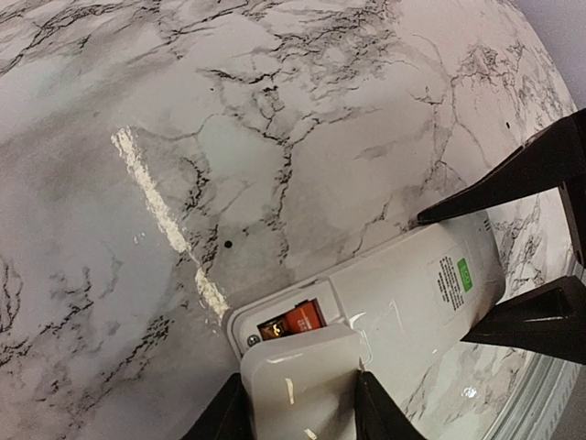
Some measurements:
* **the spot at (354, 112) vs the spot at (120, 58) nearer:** The spot at (120, 58)
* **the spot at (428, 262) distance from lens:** 116 mm
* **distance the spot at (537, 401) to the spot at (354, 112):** 265 mm
